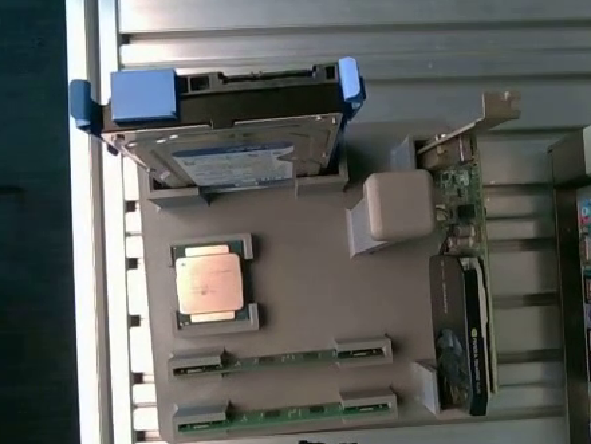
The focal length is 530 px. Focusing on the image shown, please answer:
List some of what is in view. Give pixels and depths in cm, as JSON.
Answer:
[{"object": "ram", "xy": [284, 409], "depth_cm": 34.5}]

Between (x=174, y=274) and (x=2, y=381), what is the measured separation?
1053 millimetres

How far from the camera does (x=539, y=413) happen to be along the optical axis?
14.21 inches

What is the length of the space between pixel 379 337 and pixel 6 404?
1.134 meters

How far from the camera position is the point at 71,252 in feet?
3.969

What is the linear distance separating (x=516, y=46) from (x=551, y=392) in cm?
25.2

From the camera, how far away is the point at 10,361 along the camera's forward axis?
118.0cm

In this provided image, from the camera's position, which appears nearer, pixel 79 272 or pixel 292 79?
pixel 292 79

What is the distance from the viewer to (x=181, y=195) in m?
0.329

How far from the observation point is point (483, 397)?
0.284 metres

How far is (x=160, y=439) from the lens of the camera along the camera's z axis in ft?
1.184

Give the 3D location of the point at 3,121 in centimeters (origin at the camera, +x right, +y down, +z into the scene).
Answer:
(-68.1, -23.3, 125.4)

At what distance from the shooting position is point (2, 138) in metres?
1.248

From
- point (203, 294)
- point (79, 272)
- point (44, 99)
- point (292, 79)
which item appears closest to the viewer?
point (292, 79)

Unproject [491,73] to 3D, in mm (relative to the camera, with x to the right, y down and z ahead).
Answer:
(143, -108, 389)

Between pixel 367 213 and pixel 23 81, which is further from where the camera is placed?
pixel 23 81

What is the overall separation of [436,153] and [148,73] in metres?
0.178

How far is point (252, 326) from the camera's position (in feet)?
1.136
